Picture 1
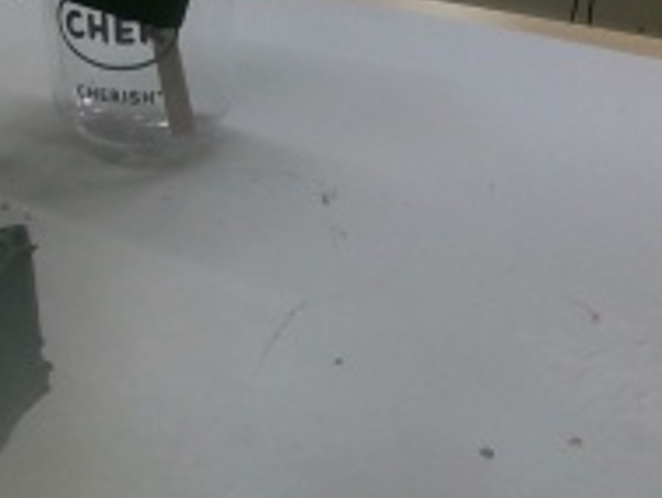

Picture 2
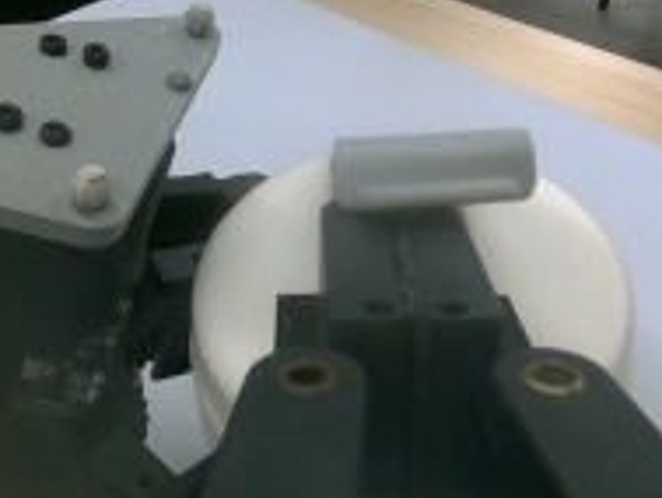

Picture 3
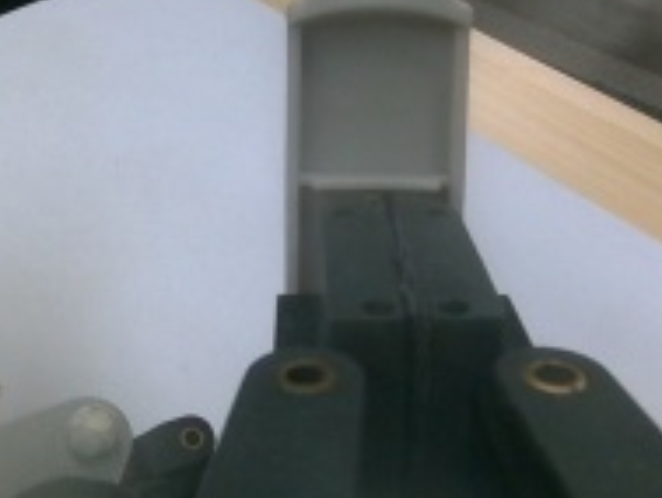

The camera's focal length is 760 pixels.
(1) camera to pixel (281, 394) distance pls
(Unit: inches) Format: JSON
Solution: {"result_in": 2.7}
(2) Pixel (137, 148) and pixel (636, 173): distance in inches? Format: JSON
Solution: {"result_in": 9.4}
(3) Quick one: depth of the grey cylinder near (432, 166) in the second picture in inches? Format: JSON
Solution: {"result_in": 3.9}
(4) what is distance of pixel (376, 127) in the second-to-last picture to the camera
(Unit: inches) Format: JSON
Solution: {"result_in": 14.8}
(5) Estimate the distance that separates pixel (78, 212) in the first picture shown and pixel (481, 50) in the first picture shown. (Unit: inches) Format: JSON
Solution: {"result_in": 9.8}
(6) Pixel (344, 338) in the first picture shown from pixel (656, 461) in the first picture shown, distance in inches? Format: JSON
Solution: {"result_in": 3.3}
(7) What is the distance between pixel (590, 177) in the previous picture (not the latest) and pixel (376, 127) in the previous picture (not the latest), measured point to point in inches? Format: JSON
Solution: {"result_in": 4.1}
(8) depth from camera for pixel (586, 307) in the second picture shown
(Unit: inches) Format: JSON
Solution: {"result_in": 4.5}
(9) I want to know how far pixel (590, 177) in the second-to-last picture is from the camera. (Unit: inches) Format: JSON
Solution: {"result_in": 13.3}
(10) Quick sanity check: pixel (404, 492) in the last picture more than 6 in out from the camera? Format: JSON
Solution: {"result": false}
